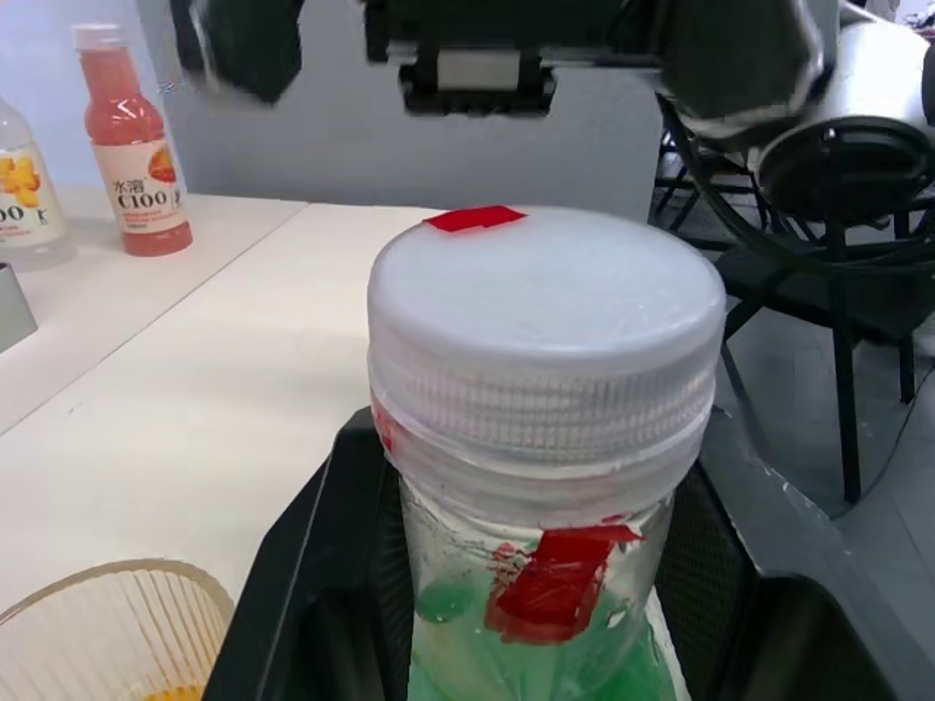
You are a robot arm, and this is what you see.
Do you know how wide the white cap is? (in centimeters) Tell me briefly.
4 cm, roughly.

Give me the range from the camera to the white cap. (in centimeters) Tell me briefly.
6 cm from the camera.

